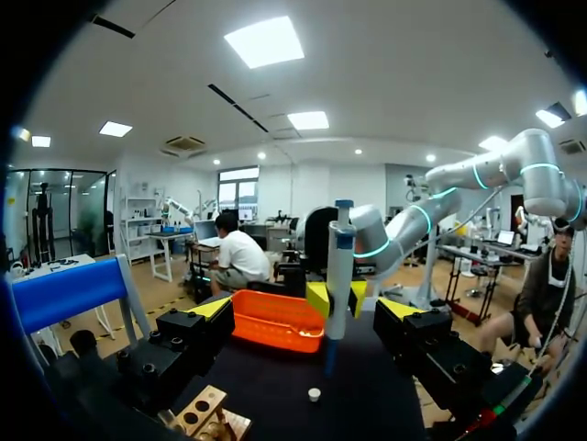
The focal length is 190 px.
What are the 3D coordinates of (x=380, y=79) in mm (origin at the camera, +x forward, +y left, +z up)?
(1601, -879, 1714)

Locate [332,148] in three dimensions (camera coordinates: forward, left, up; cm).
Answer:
(403.8, -65.3, 180.8)

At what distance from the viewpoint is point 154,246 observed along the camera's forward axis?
12.731 feet

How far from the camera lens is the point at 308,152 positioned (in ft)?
14.65

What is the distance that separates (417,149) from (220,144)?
4322mm

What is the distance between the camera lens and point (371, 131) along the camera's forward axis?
319.1cm

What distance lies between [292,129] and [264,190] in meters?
2.54

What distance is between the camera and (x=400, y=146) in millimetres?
3447

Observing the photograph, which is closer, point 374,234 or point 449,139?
point 374,234

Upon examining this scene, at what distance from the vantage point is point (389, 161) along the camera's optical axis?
463.6 cm

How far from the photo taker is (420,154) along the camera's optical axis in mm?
3722

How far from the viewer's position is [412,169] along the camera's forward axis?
4.71m

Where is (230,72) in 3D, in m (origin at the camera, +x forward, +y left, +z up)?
(1.482, 0.784, 1.705)

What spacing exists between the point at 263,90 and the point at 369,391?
274.9 centimetres

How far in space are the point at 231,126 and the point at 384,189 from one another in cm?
409.8

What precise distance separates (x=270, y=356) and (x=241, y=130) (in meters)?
3.66

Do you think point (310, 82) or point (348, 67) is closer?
point (348, 67)

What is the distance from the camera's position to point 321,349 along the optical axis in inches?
17.04

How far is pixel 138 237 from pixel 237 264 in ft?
10.75

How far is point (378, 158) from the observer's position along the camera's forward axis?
14.700 feet

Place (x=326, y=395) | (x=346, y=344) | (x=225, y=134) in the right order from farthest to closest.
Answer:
(x=225, y=134), (x=346, y=344), (x=326, y=395)

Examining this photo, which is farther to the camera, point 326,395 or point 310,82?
point 310,82

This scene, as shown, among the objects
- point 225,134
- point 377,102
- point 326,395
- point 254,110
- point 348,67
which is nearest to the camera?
point 326,395
